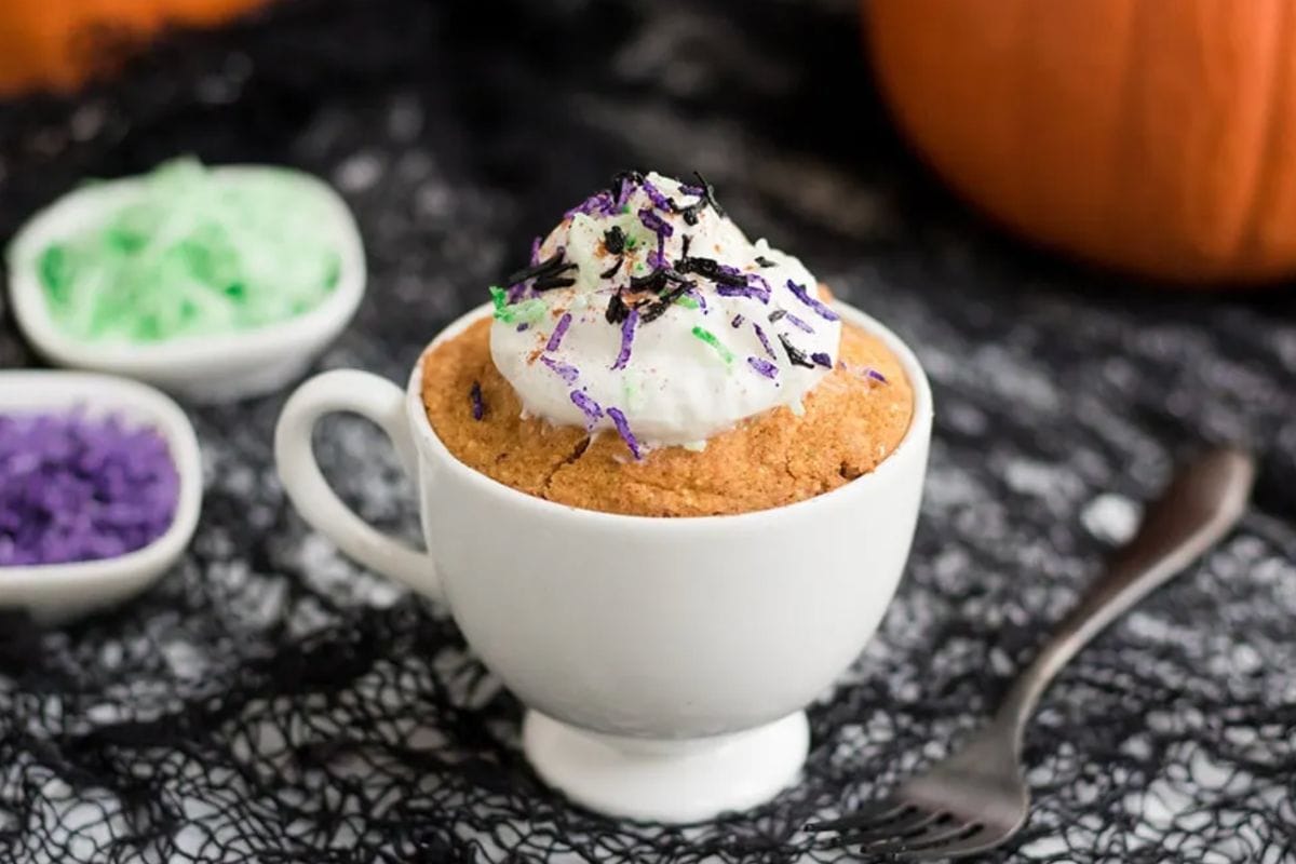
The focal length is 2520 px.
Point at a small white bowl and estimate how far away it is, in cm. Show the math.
Position in the image: (188, 354)
Edge pixels: (9, 289), (349, 318)
Apparent size = sqrt((349 - 9)**2 + (318 - 289)**2) = 341 px
True size ~ 7.9 cm
Depth = focal length * true size / apparent size = 2520 * 7.9 / 341 = 58.4 cm
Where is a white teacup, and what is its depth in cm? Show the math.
Position in the image: (637, 603)
Edge pixels: (285, 488), (850, 660)
Apparent size = sqrt((850 - 285)**2 + (660 - 488)**2) = 591 px
True size ~ 10.2 cm
Depth = focal length * true size / apparent size = 2520 * 10.2 / 591 = 43.5 cm
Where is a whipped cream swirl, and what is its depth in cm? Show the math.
Position in the image: (659, 320)
Edge pixels: (495, 310), (840, 328)
Apparent size = sqrt((840 - 495)**2 + (328 - 310)**2) = 345 px
True size ~ 5.9 cm
Depth = focal length * true size / apparent size = 2520 * 5.9 / 345 = 43.1 cm
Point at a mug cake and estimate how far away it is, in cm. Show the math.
Position in the image: (663, 365)
Edge pixels: (430, 350), (913, 393)
Apparent size = sqrt((913 - 430)**2 + (393 - 350)**2) = 485 px
True size ~ 8.3 cm
Depth = focal length * true size / apparent size = 2520 * 8.3 / 485 = 43.1 cm
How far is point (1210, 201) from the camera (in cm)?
63.9
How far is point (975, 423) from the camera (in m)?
0.594
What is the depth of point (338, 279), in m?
0.608
